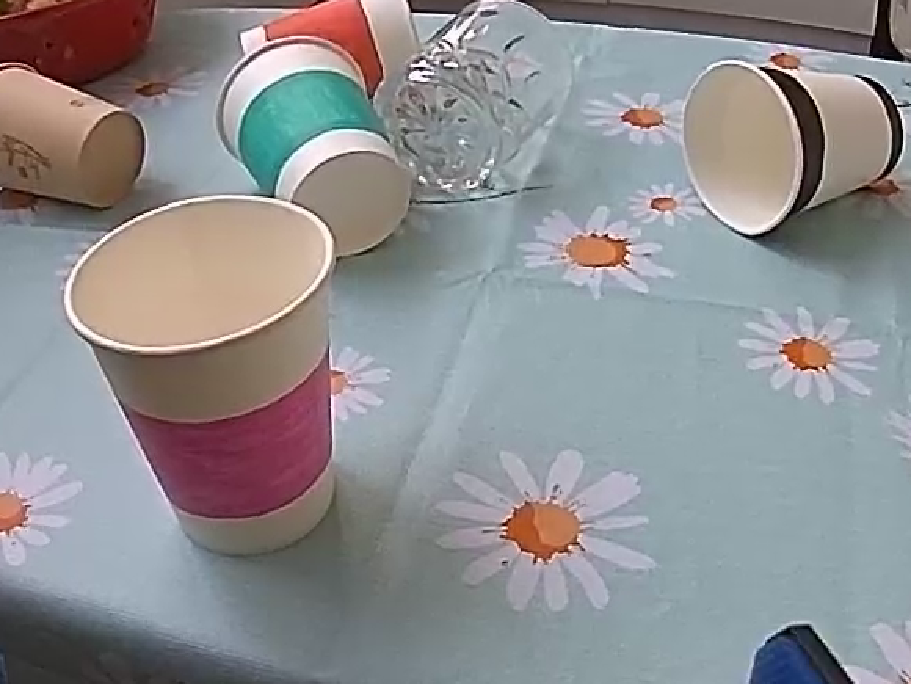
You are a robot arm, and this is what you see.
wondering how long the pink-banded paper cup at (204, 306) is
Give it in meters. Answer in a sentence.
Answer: I'd guess 0.104m.
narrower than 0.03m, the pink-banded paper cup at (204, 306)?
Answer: nope
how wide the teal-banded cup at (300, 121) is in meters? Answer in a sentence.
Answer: I'd estimate 0.059m.
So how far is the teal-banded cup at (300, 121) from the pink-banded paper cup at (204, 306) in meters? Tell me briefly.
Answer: Just about 0.141m.
